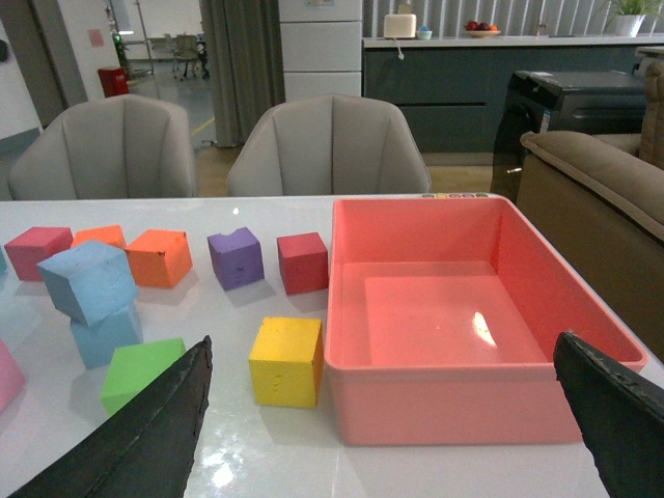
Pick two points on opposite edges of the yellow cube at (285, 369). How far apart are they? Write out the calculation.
Actual size ≈ 8.7 cm
Edge pixels: (284, 406), (288, 317)
Size in pixels = √((288 - 284)² + (406 - 317)²) = 89 px
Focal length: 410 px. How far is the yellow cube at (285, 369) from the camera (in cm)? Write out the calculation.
Depth = focal length × actual size / size in pixels = 410 × 8.7 / 89 = 40.1 cm
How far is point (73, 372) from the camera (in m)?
0.452
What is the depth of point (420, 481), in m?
0.340
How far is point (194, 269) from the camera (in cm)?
63.3
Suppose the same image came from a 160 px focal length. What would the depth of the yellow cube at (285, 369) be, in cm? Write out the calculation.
Depth = focal length × actual size / size in pixels = 160 × 8.7 / 89 = 15.6 cm
